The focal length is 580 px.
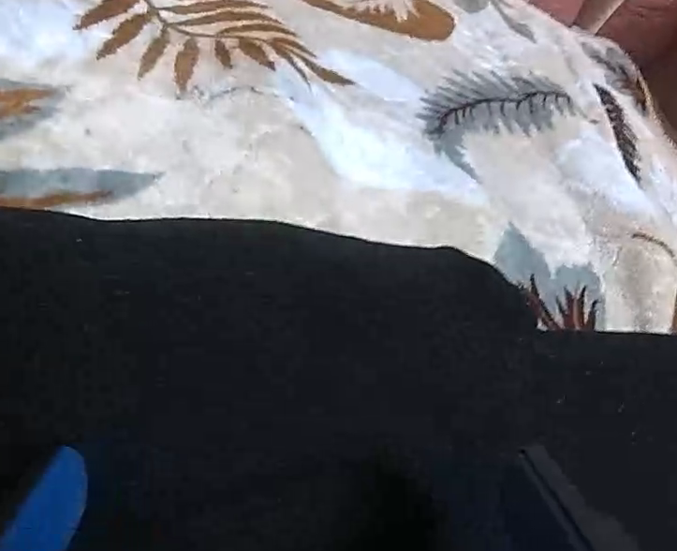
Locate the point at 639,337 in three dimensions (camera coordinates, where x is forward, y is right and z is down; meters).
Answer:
(0.238, 0.139, 0.027)

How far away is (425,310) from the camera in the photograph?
17.5 cm

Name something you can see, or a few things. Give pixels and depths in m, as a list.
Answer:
- leaf-print blanket (100, 53): 0.196 m

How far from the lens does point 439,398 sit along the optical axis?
157 millimetres

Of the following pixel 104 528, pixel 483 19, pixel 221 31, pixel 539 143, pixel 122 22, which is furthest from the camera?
pixel 483 19

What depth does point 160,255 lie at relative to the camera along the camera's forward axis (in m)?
0.137

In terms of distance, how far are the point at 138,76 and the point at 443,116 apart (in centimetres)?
17.4

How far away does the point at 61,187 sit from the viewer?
0.503 feet

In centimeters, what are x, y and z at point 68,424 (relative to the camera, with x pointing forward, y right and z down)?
(10.4, -5.4, 3.0)

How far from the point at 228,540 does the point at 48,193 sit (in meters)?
0.108

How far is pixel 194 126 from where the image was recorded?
0.640 ft

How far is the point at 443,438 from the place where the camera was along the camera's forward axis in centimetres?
15.1

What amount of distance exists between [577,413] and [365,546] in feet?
0.331

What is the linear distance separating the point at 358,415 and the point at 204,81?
0.471ft

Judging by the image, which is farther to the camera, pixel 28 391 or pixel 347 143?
pixel 347 143

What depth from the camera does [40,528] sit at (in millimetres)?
80

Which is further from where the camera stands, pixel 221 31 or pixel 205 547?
pixel 221 31

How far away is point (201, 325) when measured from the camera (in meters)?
0.132
